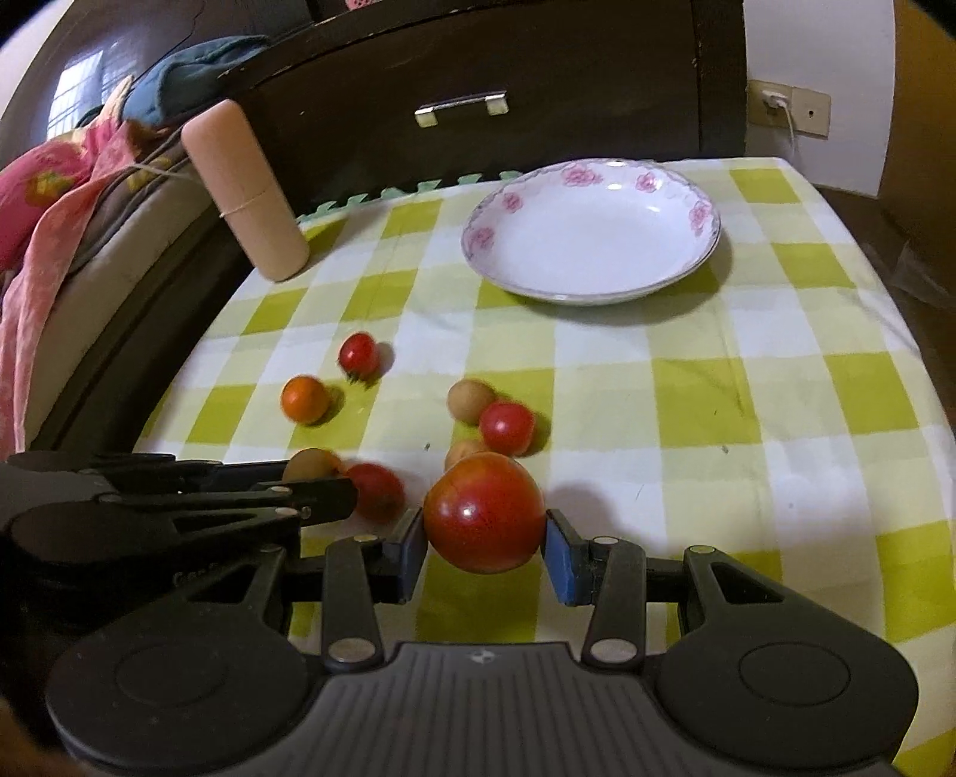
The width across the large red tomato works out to 1.5in.
